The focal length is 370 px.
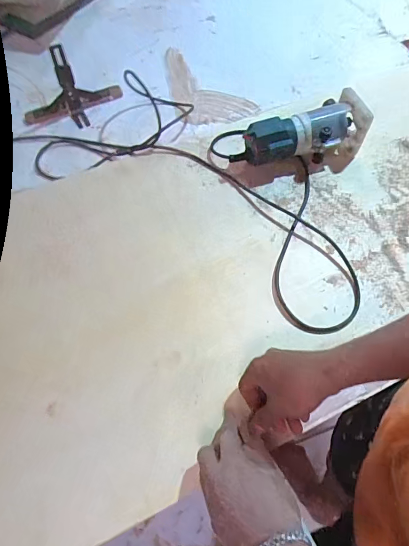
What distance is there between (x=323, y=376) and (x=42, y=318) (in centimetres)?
36.7

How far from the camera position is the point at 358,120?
0.625 metres

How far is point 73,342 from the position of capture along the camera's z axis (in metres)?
0.506

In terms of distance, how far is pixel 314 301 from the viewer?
546 mm

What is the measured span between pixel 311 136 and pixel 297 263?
220 millimetres

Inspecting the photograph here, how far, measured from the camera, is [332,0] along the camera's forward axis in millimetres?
953

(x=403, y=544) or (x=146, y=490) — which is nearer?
(x=403, y=544)

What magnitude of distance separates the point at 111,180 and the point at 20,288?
0.773ft

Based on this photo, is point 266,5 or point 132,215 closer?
point 132,215

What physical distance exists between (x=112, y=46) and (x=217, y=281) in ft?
2.413

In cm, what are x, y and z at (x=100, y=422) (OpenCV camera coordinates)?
(-13.2, 19.0, 47.4)

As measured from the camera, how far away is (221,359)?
0.502 meters

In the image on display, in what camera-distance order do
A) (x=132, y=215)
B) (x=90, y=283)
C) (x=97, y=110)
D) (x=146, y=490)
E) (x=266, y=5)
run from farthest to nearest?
(x=266, y=5) > (x=97, y=110) > (x=132, y=215) > (x=90, y=283) > (x=146, y=490)

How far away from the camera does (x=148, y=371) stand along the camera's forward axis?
0.502m

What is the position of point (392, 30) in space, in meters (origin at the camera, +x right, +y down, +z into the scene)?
(0.459, -0.592, 0.910)

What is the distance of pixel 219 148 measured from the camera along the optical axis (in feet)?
2.184

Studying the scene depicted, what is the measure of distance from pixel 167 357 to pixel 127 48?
835 mm

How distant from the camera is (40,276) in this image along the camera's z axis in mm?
545

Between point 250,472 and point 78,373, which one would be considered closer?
point 250,472

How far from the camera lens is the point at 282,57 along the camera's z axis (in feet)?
3.274

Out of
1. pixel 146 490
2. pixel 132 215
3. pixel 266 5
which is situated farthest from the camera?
pixel 266 5

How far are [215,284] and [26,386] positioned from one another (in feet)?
0.949

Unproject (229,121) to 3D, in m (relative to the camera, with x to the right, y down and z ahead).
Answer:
(0.050, -0.303, 0.745)
